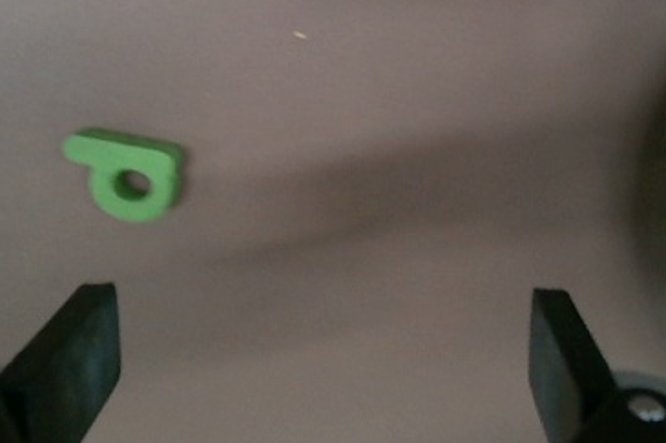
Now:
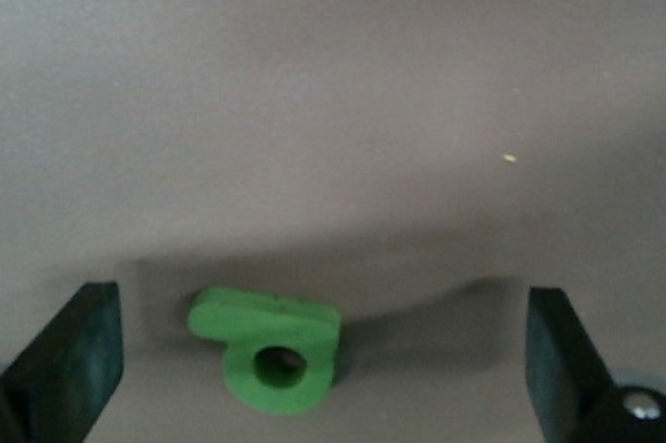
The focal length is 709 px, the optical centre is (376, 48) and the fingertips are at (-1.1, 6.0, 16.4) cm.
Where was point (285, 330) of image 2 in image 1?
[136, 158]
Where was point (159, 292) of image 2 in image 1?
[47, 129]
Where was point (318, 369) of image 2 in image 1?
[161, 188]
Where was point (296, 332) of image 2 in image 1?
[144, 160]
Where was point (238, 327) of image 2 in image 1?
[100, 154]
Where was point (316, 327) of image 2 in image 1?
[160, 157]
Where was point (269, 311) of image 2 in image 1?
[126, 144]
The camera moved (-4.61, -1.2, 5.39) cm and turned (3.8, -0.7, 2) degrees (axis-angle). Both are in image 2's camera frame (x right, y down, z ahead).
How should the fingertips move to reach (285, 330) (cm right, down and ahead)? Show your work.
Same point in image 1: (136, 158)
Lens distortion: small
Corrected for the turn = (136, 158) rotated by (-3.8, 0.7, -2) degrees = (147, 214)
Parallax in x = 147 - 285 = -138 px
Pixels from centre = 147 - 376 = -229 px
Depth = (focal length * move right - pixels from centre * move ahead) / parallax = (709 * (-4.61) - (-229) * 5.39) / (-138) = (-3268.49 - (-1234.31)) / (-138) = -2034.18 / (-138) = 14.7 cm
Right of the camera = (x - centre x) * depth / focal length = (285 - 376) * 14.7 / 709 = -1.9 cm
Down from the camera = (y - centre y) * depth / focal length = (330 - 48) * 14.7 / 709 = 5.8 cm
Offset = (right, down, depth) - fingertips = (-1.9, 5.8, 14.7) - (-1.1, 6.0, 16.4) = (-0.8, -0.2, -1.7) cm
Between the fingers? yes
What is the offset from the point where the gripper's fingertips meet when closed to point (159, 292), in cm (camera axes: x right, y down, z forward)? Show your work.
Same point in image 1: (47, 129)
Lens distortion: small
Corrected for the turn = (47, 129) rotated by (-3.8, 0.7, -2) degrees = (58, 188)
Parallax in y = 188 - 292 = -104 px
Pixels from centre = 188 - 48 = 140 px
Depth = (focal length * move down - pixels from centre * move ahead) / parallax = (709 * (-1.2) - 140 * 5.39) / (-104) = (-850.8 - 754.6) / (-104) = -1605.4 / (-104) = 15.4 cm
Right of the camera = (x - centre x) * depth / focal length = (159 - 376) * 15.4 / 709 = -4.7 cm
Down from the camera = (y - centre y) * depth / focal length = (292 - 48) * 15.4 / 709 = 5.3 cm
Offset = (right, down, depth) - fingertips = (-4.7, 5.3, 15.4) - (-1.1, 6.0, 16.4) = (-3.6, -0.7, -1.0) cm
Between the fingers? maybe
